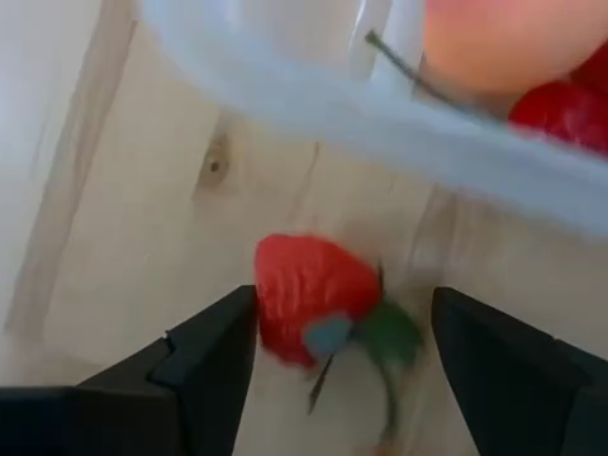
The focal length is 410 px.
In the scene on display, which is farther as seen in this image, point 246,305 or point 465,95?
point 465,95

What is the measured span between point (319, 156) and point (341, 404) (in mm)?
73

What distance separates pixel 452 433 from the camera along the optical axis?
11.7 centimetres

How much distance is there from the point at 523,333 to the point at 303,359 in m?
0.052

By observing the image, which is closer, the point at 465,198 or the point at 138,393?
the point at 138,393

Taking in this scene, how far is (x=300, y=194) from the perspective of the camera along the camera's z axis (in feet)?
0.394

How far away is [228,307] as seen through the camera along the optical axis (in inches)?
3.54

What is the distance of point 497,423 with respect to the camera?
0.248 ft

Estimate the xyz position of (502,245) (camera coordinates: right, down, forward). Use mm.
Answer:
(57, 5, 117)

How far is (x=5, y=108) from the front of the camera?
4.98 inches

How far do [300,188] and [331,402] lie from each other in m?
0.063

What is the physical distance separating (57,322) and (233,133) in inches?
3.09

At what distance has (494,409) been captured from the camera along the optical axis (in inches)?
2.99

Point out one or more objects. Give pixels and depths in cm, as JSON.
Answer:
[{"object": "berry", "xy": [313, 294], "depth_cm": 10.2}]

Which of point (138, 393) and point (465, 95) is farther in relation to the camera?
point (465, 95)

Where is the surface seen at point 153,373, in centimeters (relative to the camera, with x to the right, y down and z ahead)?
(-2.3, 2.2, 6.2)

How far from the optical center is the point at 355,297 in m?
0.106

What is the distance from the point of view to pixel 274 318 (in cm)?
10.2
